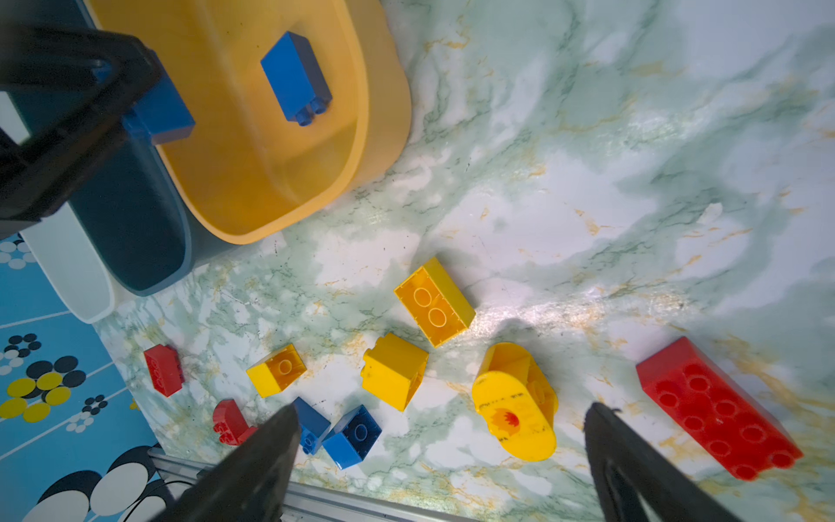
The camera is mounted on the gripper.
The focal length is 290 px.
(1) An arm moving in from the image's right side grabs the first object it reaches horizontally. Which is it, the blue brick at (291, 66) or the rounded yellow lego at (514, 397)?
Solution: The rounded yellow lego.
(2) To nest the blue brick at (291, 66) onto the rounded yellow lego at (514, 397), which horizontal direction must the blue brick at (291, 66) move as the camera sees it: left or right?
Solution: Right.
